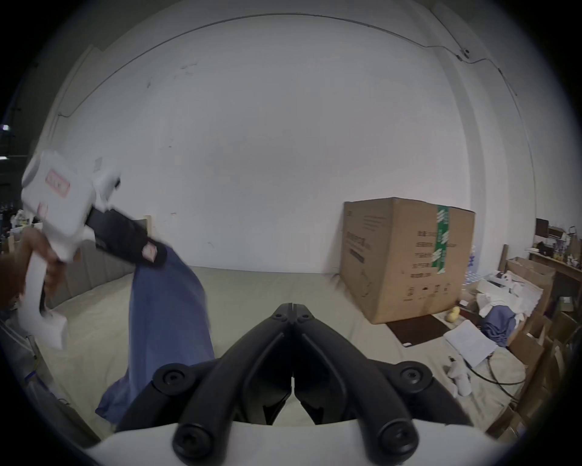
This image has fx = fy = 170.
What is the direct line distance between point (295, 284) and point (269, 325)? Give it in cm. It comes to 92.2 cm.
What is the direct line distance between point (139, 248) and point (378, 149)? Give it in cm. It comes to 138.4 cm.
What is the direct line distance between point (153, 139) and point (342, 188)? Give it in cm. It comes to 162.2 cm.
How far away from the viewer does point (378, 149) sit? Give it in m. It's about 1.065 m away.
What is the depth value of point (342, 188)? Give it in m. Estimated at 1.114 m.
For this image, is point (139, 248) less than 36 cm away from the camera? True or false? True.
